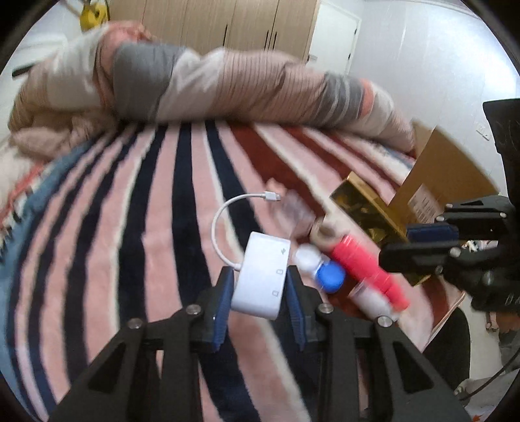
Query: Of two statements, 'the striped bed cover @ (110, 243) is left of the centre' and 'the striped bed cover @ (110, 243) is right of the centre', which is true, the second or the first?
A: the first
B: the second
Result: A
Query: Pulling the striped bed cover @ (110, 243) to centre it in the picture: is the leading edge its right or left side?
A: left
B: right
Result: B
